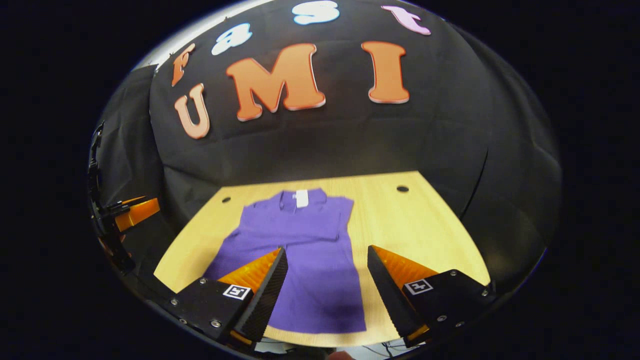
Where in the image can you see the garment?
(305,270)

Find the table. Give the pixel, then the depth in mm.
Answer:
[414,229], 401 mm

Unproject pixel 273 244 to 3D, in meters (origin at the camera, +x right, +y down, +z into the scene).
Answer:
(-0.137, 0.199, 0.427)

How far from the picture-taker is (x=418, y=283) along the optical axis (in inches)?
2.61

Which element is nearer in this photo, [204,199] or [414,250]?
[414,250]

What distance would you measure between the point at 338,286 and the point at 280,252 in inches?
9.38

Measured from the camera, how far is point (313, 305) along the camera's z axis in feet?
0.80

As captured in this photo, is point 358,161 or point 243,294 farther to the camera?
point 358,161

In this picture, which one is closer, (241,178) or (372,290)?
(372,290)

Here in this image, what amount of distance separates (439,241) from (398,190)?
11.60 inches

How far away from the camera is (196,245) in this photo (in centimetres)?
42.4

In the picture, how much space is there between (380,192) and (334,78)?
1.641 feet

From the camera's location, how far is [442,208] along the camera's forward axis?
444 millimetres

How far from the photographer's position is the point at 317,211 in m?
0.55

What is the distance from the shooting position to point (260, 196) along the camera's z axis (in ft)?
2.25

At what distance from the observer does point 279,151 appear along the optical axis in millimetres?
640

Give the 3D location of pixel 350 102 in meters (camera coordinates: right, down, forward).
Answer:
(0.103, -0.319, 0.481)

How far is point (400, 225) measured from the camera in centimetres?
42.7

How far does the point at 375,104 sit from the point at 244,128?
51.2 cm

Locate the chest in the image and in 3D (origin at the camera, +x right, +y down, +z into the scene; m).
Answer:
(310, 234), at (-0.031, 0.165, 0.449)
